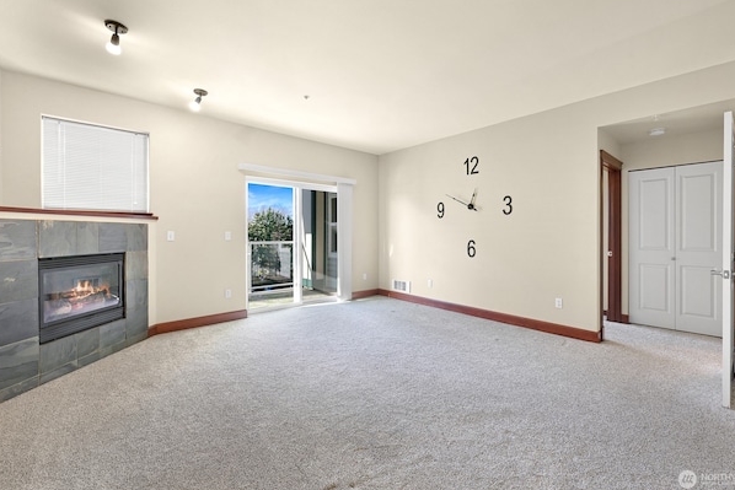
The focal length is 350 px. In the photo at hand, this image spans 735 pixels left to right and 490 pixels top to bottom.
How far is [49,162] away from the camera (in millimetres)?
3447

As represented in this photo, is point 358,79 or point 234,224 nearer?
point 358,79

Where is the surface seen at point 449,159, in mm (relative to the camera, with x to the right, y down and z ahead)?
(1247, -1310, 5211)

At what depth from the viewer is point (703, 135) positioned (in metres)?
3.79

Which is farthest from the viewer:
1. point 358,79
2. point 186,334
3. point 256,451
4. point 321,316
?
point 321,316

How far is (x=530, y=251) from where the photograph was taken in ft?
13.9

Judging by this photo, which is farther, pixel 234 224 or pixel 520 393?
pixel 234 224

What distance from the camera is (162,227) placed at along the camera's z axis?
410cm

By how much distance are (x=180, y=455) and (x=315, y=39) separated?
2.82m

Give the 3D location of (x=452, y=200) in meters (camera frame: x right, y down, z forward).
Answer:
(1.29, -0.67, 5.17)

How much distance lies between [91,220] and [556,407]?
163 inches

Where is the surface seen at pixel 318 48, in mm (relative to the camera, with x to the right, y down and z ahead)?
(-380, -1556, 2723)

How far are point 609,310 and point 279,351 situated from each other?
14.0 feet

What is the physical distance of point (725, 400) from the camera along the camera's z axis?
225 centimetres

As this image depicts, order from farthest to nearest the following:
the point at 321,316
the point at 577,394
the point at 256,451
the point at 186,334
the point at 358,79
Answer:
1. the point at 321,316
2. the point at 186,334
3. the point at 358,79
4. the point at 577,394
5. the point at 256,451

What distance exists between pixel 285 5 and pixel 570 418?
3.21 m

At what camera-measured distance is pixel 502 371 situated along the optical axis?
2935 millimetres

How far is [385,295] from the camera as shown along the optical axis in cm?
638

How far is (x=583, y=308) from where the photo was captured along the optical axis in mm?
3757

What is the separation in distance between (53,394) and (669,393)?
14.6ft

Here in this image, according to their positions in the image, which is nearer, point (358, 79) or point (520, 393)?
point (520, 393)

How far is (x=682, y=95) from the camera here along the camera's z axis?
307 centimetres

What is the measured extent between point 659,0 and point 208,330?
16.4ft
